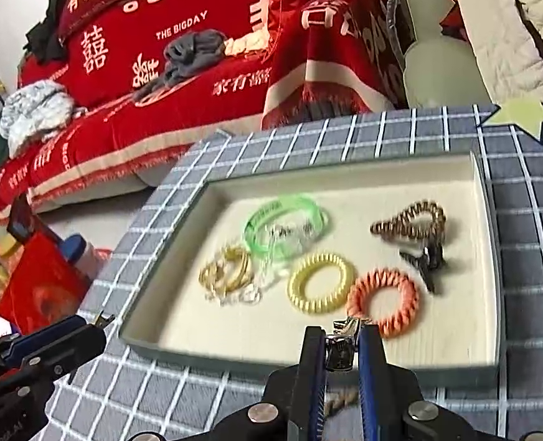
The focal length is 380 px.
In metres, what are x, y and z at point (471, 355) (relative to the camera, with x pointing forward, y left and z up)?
(0.211, -0.126, -0.087)

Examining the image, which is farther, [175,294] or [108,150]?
[108,150]

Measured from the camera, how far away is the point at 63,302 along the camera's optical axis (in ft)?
2.04

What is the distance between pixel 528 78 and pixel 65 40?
93.95 inches

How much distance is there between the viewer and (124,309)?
0.39 metres

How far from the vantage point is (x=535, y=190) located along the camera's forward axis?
28.8cm

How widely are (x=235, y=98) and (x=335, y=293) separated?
3.164 ft

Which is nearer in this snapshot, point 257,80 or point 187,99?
point 257,80

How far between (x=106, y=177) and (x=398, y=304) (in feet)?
4.98

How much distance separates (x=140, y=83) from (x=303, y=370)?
1978mm

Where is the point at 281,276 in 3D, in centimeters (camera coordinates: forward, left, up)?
(32.7, -0.8, -4.8)

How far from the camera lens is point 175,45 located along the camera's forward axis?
141.3 centimetres

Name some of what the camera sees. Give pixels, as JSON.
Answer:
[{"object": "orange spiral hair tie", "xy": [385, 300]}]

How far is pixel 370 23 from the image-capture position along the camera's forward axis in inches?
39.59

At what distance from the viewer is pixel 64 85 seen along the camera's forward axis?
6.824ft

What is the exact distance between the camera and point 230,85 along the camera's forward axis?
3.796 feet

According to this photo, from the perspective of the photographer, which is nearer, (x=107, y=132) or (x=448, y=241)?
(x=448, y=241)

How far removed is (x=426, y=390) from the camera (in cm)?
20.7
